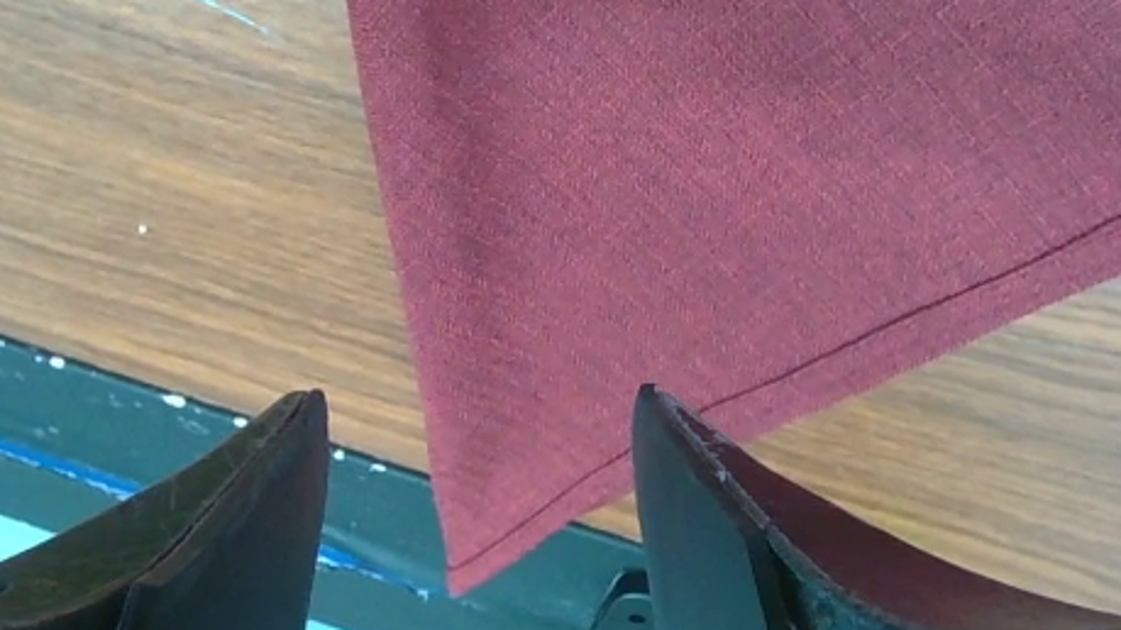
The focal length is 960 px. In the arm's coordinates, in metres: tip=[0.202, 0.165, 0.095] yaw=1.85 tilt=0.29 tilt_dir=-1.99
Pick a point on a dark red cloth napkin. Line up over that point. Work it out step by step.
Dark red cloth napkin: at (799, 30)
Going straight down, the gripper lands at: (568, 132)
Gap right in the picture ~ 0.044 m
Gap up in the picture ~ 0.029 m
Picture right, in the arm's axes = (cos(yaw), sin(yaw)) = (cos(1.85), sin(1.85)) = (-0.276, 0.961)
Picture up, in the arm's axes = (-sin(yaw), cos(yaw)) = (-0.961, -0.276)
Move = gap right * picture right + gap up * picture up = 0.044 * (-0.276, 0.961) + 0.029 * (-0.961, -0.276) = (-0.040, 0.034) m
New position = tip + move = (0.202, 0.165) + (-0.040, 0.034) = (0.162, 0.199) m
Length of the move = sqrt((-0.040)**2 + 0.034**2) = 0.052 m
Lined up already (within 0.02 m)? 0.052 >= 0.02, so no
